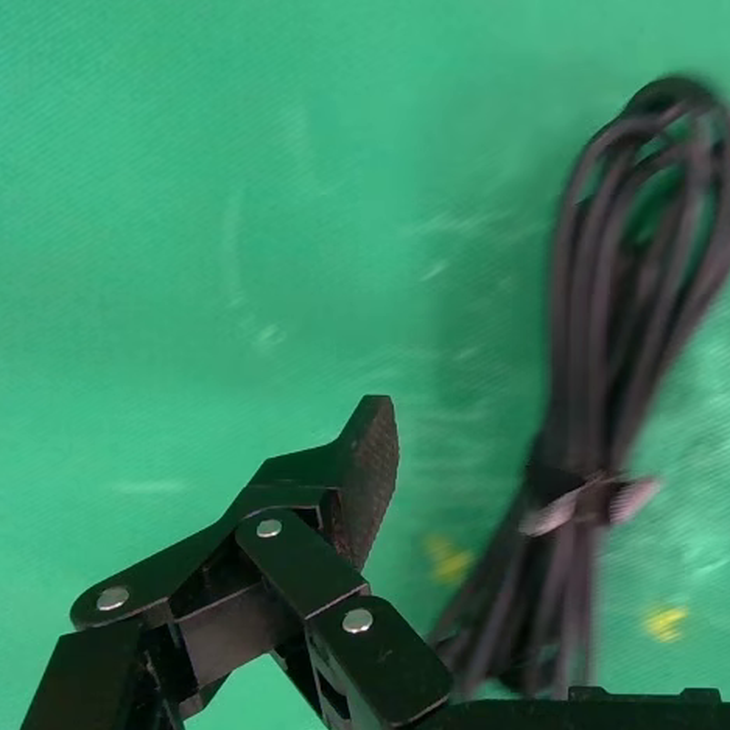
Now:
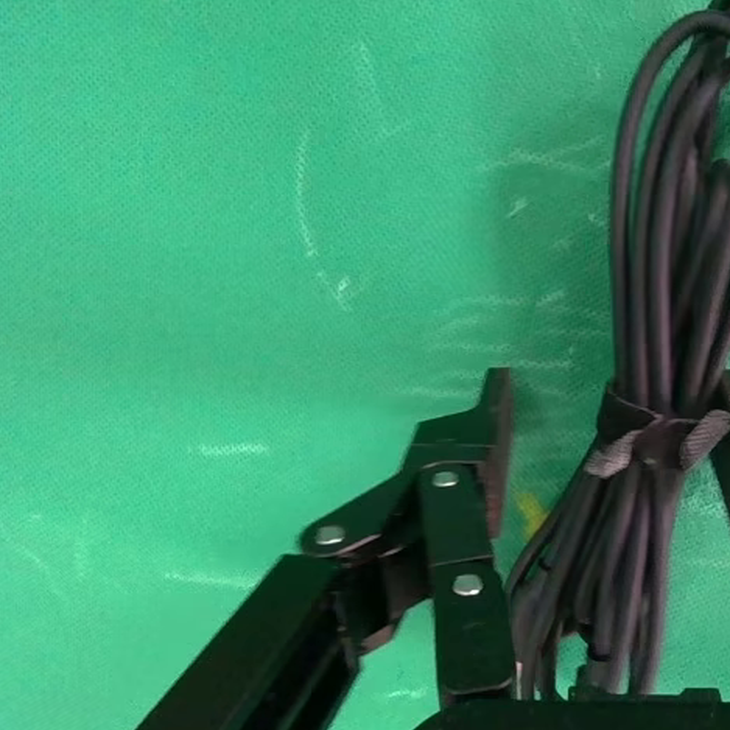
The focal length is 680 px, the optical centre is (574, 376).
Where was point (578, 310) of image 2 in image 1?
[490, 367]
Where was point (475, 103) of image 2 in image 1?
[399, 173]
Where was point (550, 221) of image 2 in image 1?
[465, 284]
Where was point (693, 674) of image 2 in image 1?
hidden
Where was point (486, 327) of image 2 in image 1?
[403, 378]
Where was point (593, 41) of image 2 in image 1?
[510, 124]
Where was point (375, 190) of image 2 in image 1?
[302, 246]
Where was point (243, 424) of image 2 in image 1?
[159, 462]
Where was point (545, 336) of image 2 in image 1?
[458, 390]
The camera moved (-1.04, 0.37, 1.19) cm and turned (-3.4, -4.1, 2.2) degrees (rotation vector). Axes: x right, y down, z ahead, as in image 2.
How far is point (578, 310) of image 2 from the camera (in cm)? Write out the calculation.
Match in image 1: (490, 367)
Lens distortion: small
Without the rotation = (490, 367) rotated by (3.4, 4.1, -2.2) degrees = (538, 329)
Disparity in x = 538 − 578 = -40 px
Pixels from centre = 538 − 574 = -36 px
Depth = (focal length × move right − pixels from centre × move ahead) ÷ disparity = (680 × (-1.04) − (-36) × 1.19) ÷ (-40) = (-707.2 − (-42.84)) ÷ (-40) = -664.36 ÷ (-40) = 16.6 cm
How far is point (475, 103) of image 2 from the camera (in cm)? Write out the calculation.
Match in image 1: (399, 173)
Lens distortion: small
Without the rotation = (399, 173) rotated by (3.4, 4.1, -2.2) degrees = (439, 138)
Disparity in x = 439 − 475 = -36 px
Pixels from centre = 439 − 574 = -135 px
Depth = (focal length × move right − pixels from centre × move ahead) ÷ disparity = (680 × (-1.04) − (-135) × 1.19) ÷ (-36) = (-707.2 − (-160.65)) ÷ (-36) = -546.55 ÷ (-36) = 15.2 cm
